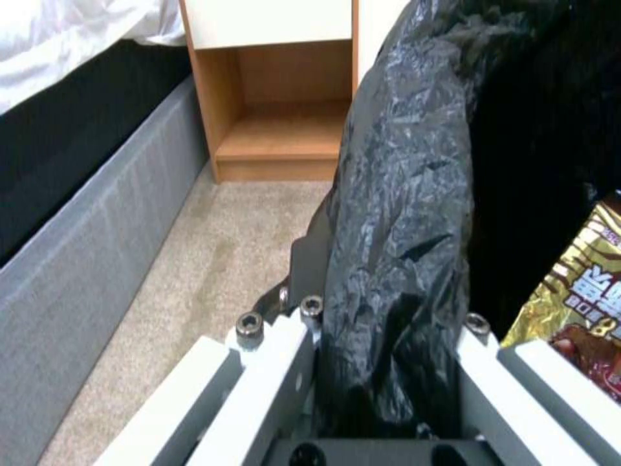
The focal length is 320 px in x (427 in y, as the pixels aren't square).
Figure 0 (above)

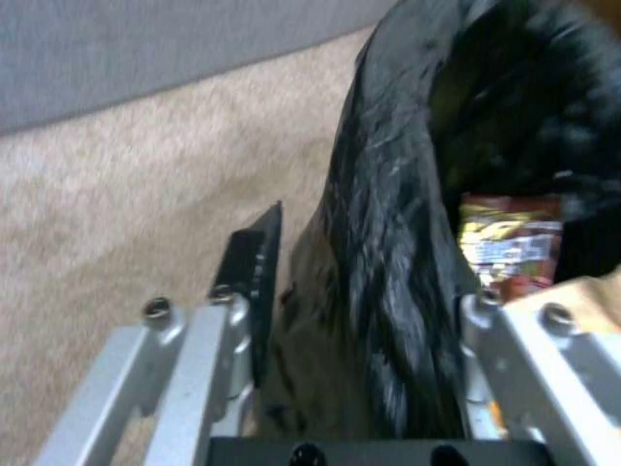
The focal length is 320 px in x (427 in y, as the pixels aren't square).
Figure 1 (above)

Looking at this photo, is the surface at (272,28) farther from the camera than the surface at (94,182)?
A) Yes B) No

A) Yes

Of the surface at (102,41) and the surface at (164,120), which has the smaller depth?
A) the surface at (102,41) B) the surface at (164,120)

A) the surface at (102,41)

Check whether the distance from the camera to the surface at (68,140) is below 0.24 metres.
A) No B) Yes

A) No

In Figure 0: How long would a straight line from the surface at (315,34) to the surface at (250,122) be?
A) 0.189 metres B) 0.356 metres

B) 0.356 metres

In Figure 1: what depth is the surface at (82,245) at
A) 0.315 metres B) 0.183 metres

A) 0.315 metres

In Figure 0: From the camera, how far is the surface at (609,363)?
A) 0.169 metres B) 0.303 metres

A) 0.169 metres

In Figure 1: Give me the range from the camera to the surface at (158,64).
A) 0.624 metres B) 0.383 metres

B) 0.383 metres

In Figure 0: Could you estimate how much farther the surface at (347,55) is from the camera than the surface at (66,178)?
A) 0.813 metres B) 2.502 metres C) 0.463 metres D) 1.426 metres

C) 0.463 metres

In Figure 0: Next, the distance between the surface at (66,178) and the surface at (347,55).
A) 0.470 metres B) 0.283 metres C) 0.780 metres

C) 0.780 metres

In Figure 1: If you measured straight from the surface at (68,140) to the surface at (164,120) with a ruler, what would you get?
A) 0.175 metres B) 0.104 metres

B) 0.104 metres

